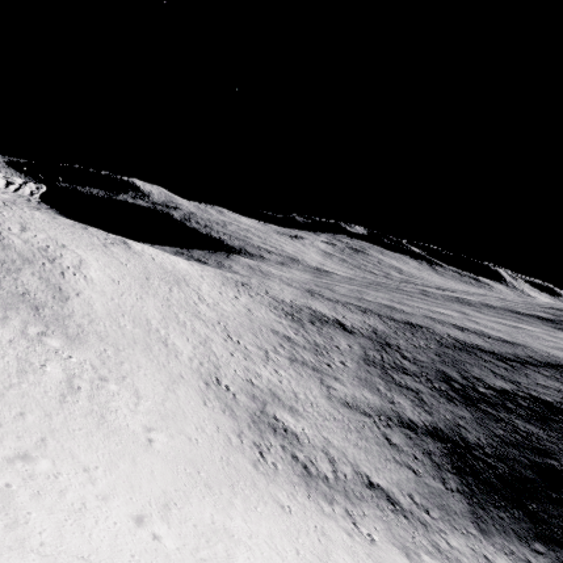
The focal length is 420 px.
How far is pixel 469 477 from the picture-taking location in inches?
1439

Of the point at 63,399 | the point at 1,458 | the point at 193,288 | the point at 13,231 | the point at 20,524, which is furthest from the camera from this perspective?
the point at 193,288

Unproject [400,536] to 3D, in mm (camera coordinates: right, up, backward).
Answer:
(8264, -17635, -26824)

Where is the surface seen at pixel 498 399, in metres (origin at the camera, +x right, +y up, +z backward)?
(29.78, -16.42, -53.44)

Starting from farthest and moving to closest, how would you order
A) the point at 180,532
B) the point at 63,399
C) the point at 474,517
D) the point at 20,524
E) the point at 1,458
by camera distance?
the point at 474,517, the point at 63,399, the point at 180,532, the point at 1,458, the point at 20,524

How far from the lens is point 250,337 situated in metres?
50.1

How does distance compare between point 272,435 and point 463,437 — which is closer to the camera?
point 272,435

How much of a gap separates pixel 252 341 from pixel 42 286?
72.5ft

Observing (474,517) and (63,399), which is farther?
(474,517)

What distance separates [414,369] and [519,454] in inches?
755

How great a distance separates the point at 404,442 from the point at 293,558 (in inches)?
918

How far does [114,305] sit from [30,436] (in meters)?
20.8

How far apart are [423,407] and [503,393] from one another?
17048 mm

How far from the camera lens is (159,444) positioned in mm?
23869

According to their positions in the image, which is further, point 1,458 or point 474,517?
point 474,517

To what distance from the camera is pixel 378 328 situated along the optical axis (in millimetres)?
74766

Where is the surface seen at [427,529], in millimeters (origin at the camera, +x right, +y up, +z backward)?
(10790, -18421, -28587)

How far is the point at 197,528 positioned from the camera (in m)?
17.8

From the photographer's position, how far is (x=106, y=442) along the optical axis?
2113 centimetres

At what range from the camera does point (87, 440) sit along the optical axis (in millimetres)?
20352

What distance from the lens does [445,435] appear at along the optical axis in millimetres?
42668

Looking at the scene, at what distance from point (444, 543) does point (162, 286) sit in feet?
125

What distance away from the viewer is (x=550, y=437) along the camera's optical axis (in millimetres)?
45012
